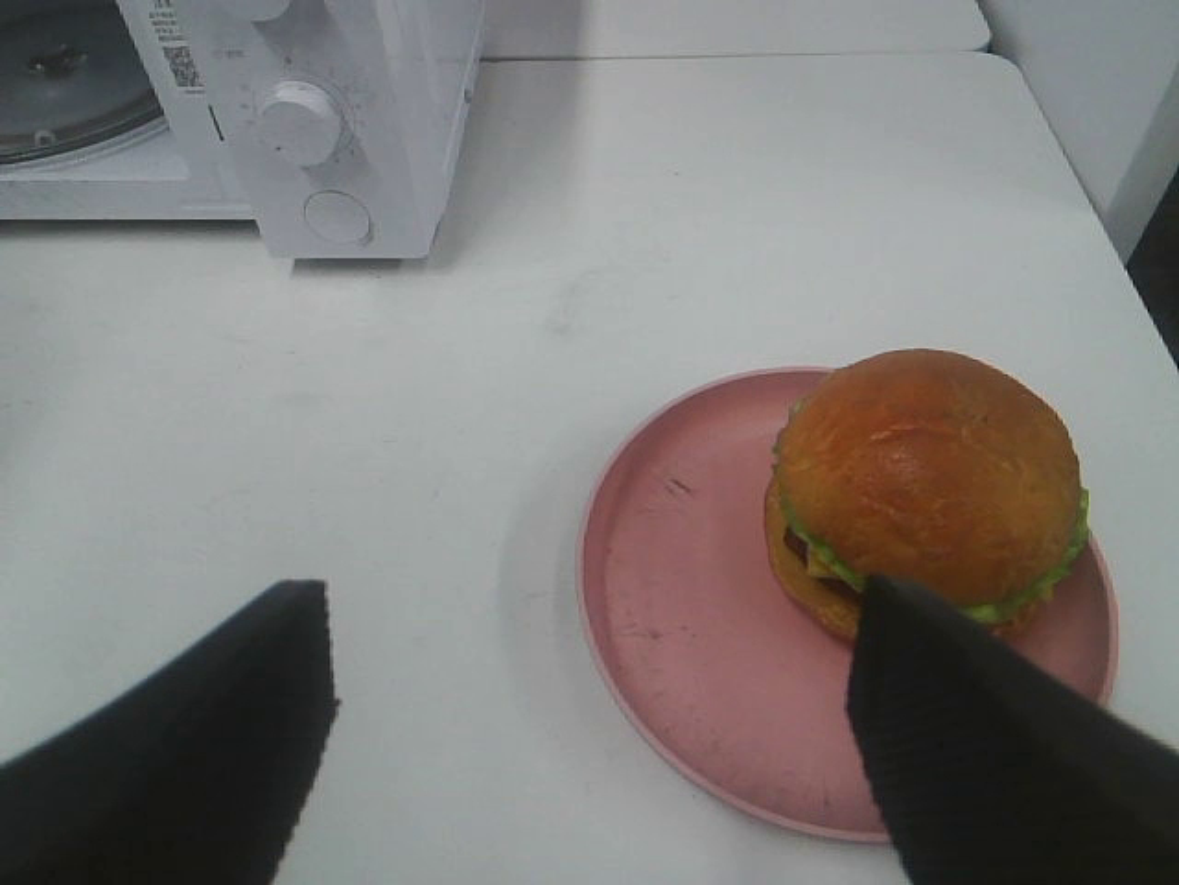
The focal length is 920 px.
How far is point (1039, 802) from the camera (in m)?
0.077
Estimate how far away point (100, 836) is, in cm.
6.6
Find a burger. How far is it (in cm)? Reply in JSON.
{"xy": [925, 487], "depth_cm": 30.4}
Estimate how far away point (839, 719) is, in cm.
34.9
